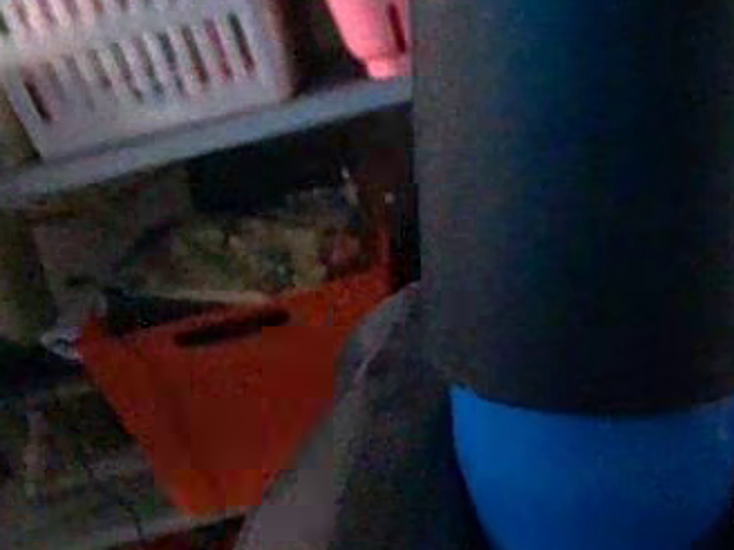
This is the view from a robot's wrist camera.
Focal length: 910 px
- viewer distance to the point at (x=115, y=320) (cm): 89.2
- range to the point at (x=614, y=542) (cm): 5.9
- camera-to-point at (x=339, y=3) distance (cm): 75.1
- the point at (x=339, y=3) distance from the point at (x=115, y=320) (cm): 37.2
- nearest to cam (the point at (x=298, y=470)|the point at (x=115, y=450)): point at (x=298, y=470)
- the point at (x=256, y=65) depth (cm): 77.6
